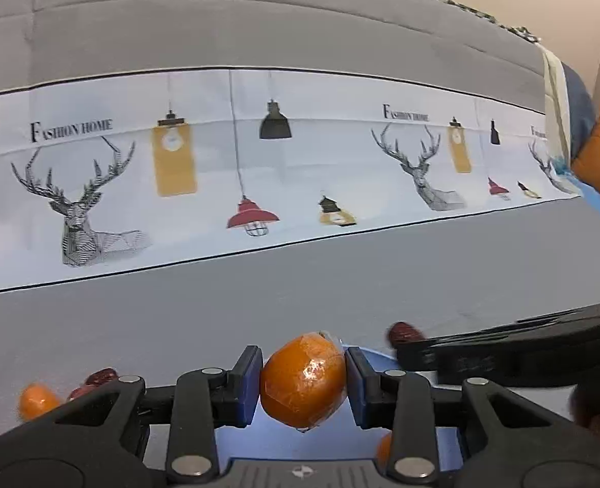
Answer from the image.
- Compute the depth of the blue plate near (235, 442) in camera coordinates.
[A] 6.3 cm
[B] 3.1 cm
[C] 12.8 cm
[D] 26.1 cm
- D
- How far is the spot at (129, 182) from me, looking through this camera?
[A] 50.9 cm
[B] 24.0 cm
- A
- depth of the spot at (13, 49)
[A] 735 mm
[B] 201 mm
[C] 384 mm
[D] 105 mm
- C
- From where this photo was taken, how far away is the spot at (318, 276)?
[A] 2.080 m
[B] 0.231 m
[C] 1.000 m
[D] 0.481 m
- D
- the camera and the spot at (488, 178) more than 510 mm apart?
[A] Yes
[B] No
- A
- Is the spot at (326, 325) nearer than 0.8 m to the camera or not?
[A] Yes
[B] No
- A
